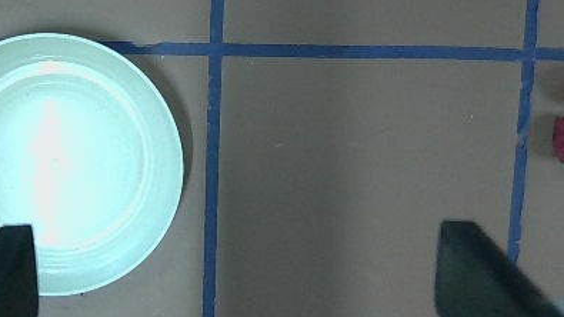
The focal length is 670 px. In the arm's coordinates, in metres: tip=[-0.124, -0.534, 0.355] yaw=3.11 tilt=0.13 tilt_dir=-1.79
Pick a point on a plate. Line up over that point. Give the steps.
Plate: pixel (47, 134)
Going straight down, the gripper lands at: (202, 89)
Offset right in the image: about -0.119 m
Offset up in the image: about -0.033 m
Image right, in the arm's axes = (cos(yaw), sin(yaw)) = (cos(3.11), sin(3.11)) = (-1.000, 0.032)
Image up, in the arm's axes = (-sin(yaw), cos(yaw)) = (-0.032, -1.000)
Move = offset right * image right + offset up * image up = -0.119 * (-1.000, 0.032) + (-0.033) * (-0.032, -1.000) = (0.120, 0.029) m
Goal = tip + move = (-0.124, -0.534) + (0.120, 0.029) = (-0.004, -0.505) m
Length of the move = sqrt(0.120^2 + 0.029^2) = 0.123 m
Already lined up (within 0.02 m)? 0.123 >= 0.02, so no
